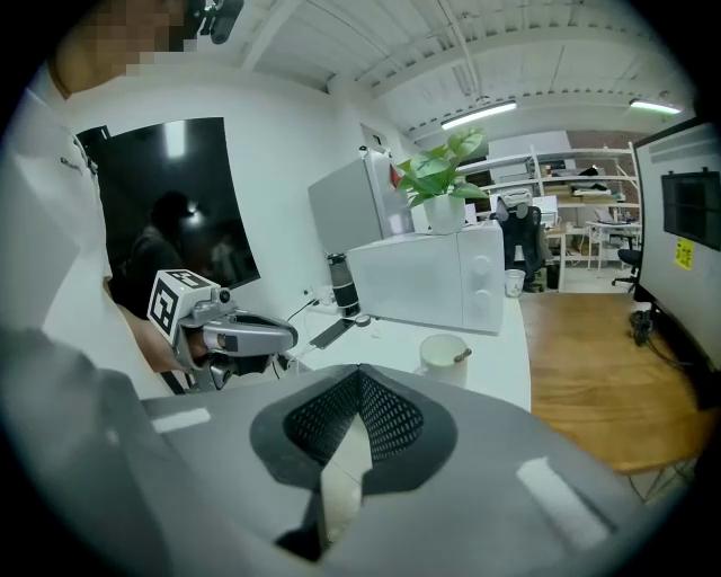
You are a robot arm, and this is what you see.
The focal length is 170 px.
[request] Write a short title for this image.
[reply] Gripper's View of a Workshop Table
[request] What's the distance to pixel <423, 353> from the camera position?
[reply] 271 mm
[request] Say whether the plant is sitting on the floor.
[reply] No, it isn't.
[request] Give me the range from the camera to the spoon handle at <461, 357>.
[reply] 213 mm
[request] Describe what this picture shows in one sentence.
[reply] A fisheye view over a gray gripper shows a white table with a mug, a black bottle and a white microwave topped by a potted plant, while a person in a white top stands at the left holding another gripper-like device.
